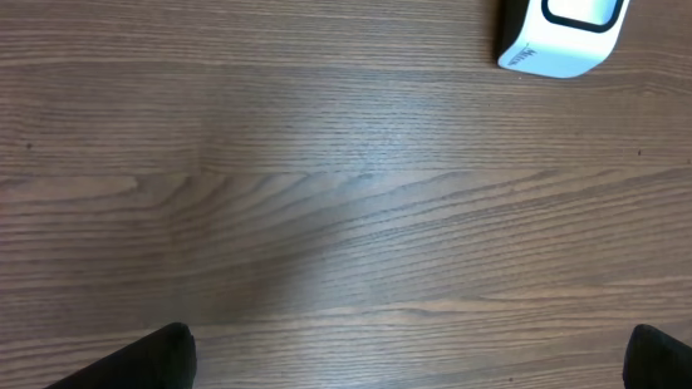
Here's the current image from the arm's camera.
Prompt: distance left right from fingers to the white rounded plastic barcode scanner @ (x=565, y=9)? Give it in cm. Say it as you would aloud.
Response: thirteen centimetres right

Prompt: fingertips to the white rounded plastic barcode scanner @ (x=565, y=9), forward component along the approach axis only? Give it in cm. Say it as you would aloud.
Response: twenty-nine centimetres

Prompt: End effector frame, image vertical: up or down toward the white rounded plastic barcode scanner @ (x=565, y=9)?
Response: up

